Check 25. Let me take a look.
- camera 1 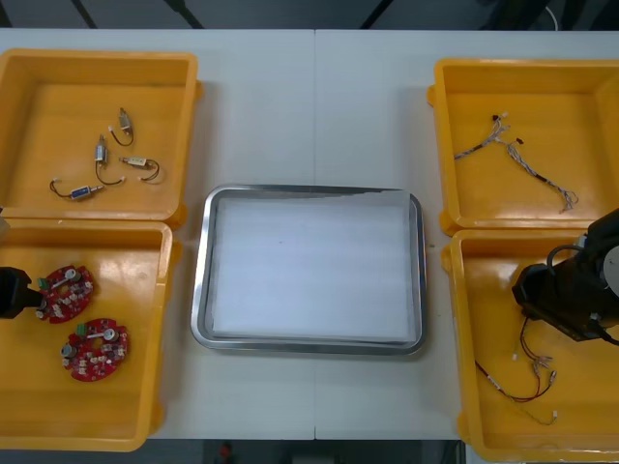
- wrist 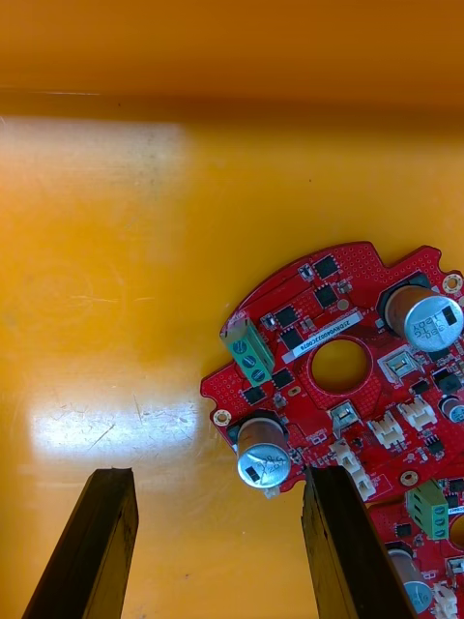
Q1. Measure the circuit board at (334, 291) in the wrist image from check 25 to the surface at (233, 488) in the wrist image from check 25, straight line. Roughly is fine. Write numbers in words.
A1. nine centimetres

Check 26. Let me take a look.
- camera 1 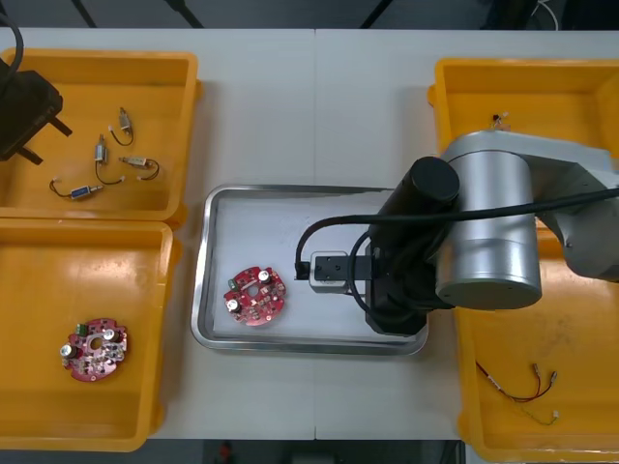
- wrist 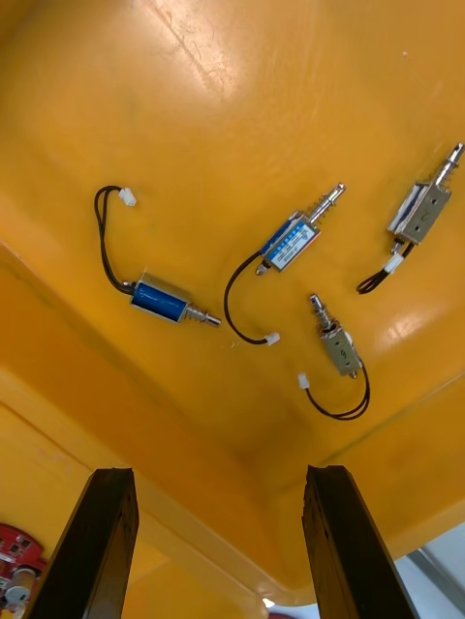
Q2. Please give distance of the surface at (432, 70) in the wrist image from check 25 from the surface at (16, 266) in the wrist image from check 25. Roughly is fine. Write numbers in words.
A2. thirteen centimetres

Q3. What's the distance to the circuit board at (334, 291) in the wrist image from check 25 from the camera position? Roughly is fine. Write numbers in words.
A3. twelve centimetres

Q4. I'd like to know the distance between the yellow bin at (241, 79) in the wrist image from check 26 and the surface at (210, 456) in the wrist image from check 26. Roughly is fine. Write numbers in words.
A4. twenty-one centimetres

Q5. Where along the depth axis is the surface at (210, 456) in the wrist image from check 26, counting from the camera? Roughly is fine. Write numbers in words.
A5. twenty-four centimetres

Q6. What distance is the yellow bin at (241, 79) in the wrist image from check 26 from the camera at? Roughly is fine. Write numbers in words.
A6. eighteen centimetres

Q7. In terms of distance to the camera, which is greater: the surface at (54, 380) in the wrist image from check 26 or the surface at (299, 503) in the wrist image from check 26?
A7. the surface at (299, 503) in the wrist image from check 26

